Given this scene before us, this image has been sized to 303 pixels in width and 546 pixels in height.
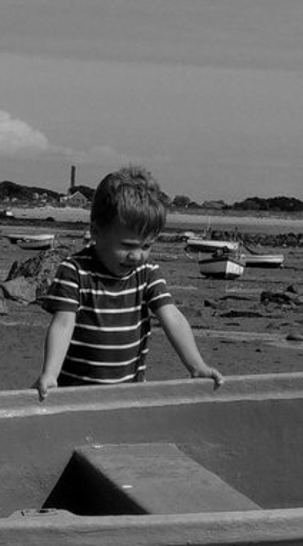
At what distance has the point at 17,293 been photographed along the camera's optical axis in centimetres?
1850

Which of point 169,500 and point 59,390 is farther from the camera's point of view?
point 59,390

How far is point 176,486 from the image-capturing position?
5.57 m

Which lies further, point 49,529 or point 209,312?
point 209,312

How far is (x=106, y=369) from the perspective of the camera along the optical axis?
262 inches

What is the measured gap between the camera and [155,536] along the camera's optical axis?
4.39 m

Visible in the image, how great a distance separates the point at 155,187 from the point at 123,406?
1016 mm

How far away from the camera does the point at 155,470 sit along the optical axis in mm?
5848

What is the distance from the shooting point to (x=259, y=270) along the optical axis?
30686 mm

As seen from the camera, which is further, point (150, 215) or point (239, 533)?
point (150, 215)

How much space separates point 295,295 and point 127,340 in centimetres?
1413

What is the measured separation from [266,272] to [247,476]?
23401 millimetres

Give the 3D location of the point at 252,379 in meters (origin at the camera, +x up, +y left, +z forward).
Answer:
(-0.52, -0.49, 6.93)

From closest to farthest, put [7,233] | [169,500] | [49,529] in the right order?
[49,529] → [169,500] → [7,233]

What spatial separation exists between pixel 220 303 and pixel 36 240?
18.5 metres

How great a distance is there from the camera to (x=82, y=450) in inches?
244

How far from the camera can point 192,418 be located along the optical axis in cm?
670

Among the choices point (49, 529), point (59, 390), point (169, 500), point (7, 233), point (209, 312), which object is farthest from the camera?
point (7, 233)

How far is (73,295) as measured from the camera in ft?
20.5

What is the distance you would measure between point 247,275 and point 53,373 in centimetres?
2309

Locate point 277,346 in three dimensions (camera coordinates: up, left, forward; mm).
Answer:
(-758, -1302, 14688)

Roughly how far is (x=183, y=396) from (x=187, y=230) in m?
48.6

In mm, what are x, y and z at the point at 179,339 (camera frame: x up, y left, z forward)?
(-302, -127, 6515)
